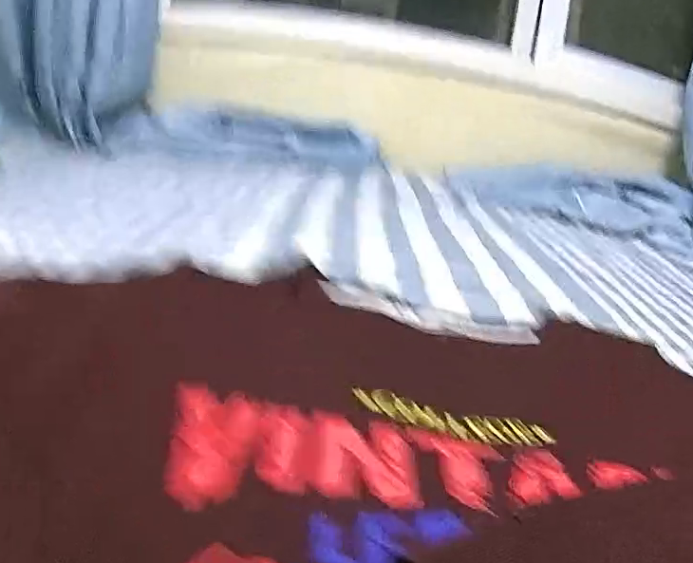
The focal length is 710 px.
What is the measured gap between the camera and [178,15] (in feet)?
4.494

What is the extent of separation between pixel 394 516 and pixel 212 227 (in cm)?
51.0

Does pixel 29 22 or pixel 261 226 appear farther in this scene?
pixel 29 22

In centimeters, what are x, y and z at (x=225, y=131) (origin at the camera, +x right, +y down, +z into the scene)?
(-22.2, -28.7, 129.3)

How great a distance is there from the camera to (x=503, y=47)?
1.478m

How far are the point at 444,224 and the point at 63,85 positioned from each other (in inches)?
29.81

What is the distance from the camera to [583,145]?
1436mm

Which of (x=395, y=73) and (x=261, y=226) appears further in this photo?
(x=395, y=73)

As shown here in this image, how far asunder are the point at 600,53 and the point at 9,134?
49.68 inches

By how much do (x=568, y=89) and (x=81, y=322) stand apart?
126.8cm

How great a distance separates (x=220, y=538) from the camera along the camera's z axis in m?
0.240

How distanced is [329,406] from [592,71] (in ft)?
4.319

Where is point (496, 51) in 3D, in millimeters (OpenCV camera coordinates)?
(319, -503, 1438)

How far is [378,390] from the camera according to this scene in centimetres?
39.3

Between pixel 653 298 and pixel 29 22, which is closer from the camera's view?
pixel 653 298

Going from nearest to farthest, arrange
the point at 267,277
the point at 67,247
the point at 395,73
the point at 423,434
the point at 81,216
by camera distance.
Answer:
the point at 423,434 → the point at 267,277 → the point at 67,247 → the point at 81,216 → the point at 395,73

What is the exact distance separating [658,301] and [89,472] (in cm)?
69.7

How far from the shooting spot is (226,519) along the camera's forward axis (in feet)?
0.826

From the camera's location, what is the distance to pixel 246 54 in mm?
1381

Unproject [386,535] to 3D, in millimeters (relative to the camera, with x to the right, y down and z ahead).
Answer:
(16, 96, 255)

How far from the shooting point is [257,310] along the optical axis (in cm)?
47.4

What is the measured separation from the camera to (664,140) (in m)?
1.421

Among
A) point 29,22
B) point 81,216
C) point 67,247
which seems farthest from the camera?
point 29,22
